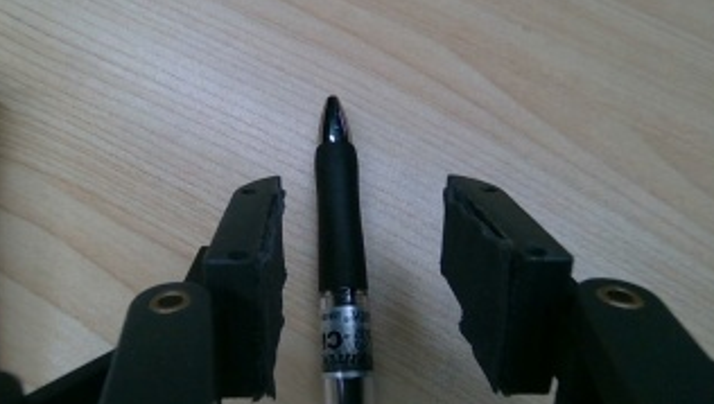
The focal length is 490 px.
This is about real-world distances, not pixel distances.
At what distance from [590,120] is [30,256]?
0.159 m

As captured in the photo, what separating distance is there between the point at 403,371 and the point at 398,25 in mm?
102

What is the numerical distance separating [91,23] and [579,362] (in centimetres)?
15.7

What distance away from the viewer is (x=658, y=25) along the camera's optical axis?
0.536 feet

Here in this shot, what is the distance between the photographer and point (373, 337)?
12.2 centimetres

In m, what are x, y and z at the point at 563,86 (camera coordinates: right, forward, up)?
(0.062, 0.152, 0.035)

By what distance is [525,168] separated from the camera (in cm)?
14.1

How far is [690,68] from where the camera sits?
0.520 ft

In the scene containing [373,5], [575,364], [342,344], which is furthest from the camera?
[373,5]

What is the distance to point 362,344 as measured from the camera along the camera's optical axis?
0.375 feet

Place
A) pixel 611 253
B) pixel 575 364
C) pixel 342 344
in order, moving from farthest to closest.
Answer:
pixel 611 253
pixel 342 344
pixel 575 364

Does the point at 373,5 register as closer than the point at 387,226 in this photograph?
No

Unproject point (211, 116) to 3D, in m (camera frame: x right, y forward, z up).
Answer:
(-0.042, 0.138, 0.025)

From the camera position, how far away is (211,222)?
128 mm

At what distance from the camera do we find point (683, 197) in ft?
0.467

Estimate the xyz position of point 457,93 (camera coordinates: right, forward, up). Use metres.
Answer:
(0.030, 0.148, 0.033)

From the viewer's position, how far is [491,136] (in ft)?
0.472

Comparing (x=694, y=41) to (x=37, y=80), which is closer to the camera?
(x=37, y=80)

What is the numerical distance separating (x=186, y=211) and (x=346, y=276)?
4.7 centimetres

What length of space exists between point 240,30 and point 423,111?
0.204 feet

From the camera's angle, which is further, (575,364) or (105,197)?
(105,197)

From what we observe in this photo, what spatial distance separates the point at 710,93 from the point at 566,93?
0.045 m

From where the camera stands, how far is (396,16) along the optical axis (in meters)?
0.156
